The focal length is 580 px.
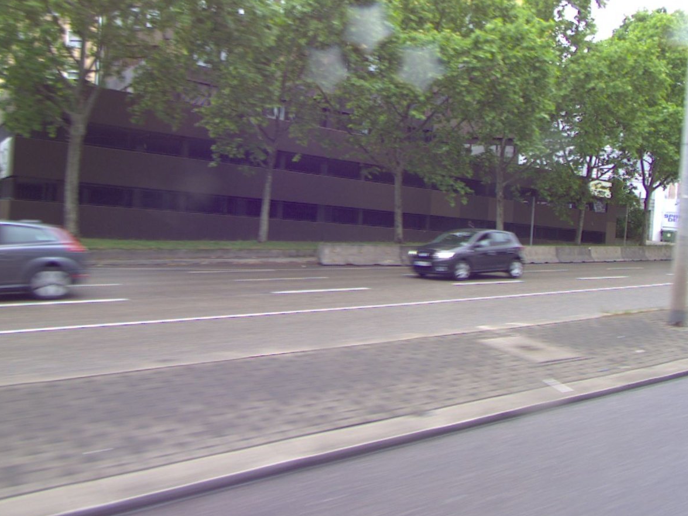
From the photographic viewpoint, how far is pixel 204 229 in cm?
2873

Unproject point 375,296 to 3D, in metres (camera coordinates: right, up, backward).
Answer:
(0.59, -0.73, -11.67)

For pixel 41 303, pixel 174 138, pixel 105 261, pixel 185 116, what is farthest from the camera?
pixel 174 138

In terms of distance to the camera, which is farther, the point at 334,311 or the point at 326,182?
the point at 326,182

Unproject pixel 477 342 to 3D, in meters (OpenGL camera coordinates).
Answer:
(1.48, -0.91, -6.74)

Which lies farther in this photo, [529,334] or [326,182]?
[326,182]

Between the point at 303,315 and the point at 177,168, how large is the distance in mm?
20738

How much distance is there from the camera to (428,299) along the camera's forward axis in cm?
1145

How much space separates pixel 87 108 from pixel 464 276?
46.6 ft

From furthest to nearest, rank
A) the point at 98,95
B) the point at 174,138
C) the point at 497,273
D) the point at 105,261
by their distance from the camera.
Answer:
the point at 174,138, the point at 98,95, the point at 497,273, the point at 105,261

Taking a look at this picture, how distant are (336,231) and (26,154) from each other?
1715 centimetres

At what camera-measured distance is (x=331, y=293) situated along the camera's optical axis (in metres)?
12.0

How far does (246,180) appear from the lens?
30.0 metres

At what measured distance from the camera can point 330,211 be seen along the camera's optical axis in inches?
1703

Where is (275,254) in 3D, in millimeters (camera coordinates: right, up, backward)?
(-2764, 134, -22805)

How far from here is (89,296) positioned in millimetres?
10277

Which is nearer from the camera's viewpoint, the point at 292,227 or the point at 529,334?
the point at 529,334

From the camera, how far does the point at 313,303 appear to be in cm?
1022

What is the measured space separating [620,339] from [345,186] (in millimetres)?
27149

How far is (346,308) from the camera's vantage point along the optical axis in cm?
972

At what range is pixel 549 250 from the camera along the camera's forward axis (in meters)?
30.2

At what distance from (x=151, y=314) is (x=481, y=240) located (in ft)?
39.9

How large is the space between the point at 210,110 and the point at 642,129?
78.1 feet
